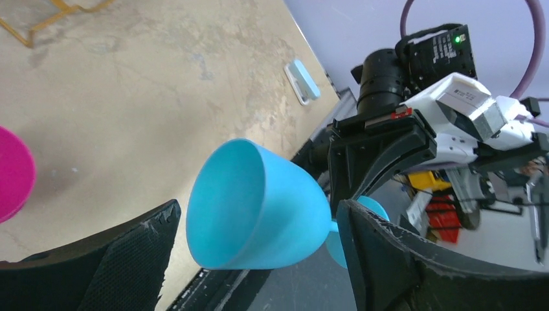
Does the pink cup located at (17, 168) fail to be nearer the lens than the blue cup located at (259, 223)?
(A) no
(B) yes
B
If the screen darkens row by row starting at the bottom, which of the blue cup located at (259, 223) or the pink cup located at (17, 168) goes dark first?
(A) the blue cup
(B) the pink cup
A
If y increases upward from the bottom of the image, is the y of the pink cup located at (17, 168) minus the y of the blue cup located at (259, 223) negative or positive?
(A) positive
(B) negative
A
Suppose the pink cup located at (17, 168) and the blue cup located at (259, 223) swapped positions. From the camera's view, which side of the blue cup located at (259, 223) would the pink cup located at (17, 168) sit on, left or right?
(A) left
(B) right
B
